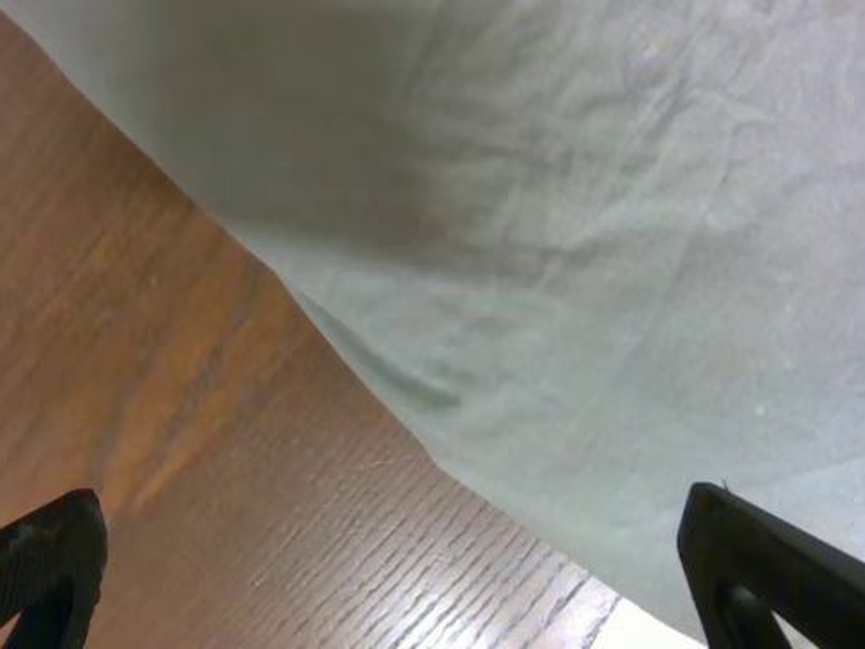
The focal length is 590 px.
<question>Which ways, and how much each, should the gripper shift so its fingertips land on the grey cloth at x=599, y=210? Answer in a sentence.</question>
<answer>I can touch the grey cloth at x=599, y=210 with my fingertips by moving 2.6 inches to the right, 1.0 inches up and 4.4 inches forward.</answer>
